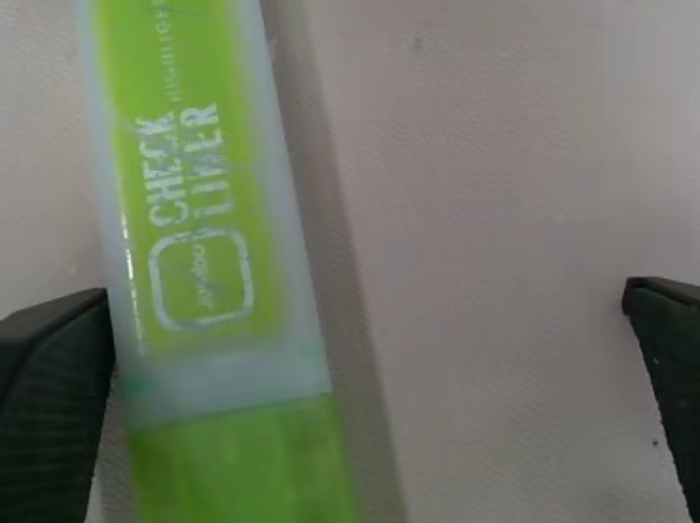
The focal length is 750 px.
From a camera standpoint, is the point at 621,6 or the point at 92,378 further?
the point at 621,6

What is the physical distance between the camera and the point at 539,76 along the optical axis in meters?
0.112

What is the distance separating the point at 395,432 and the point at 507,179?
3.9 centimetres

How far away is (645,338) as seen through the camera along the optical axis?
90 millimetres

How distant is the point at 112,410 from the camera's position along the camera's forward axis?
99mm

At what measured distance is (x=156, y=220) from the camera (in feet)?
0.288

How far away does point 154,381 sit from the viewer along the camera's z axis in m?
0.086

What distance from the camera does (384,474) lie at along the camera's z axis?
0.099 metres

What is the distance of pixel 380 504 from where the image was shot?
0.323 ft

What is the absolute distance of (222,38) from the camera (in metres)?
0.093

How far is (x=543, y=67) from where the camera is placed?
0.112 meters

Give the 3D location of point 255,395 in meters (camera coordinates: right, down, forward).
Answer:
(-0.011, 0.015, 0.086)

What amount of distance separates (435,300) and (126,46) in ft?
0.172

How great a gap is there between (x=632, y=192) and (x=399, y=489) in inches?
2.11

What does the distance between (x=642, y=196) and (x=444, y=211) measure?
1.14 inches

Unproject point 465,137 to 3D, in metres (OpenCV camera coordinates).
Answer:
(0.017, -0.018, 0.109)

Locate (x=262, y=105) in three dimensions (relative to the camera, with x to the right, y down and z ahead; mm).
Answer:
(-11, -20, 93)

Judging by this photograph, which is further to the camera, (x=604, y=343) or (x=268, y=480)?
(x=604, y=343)
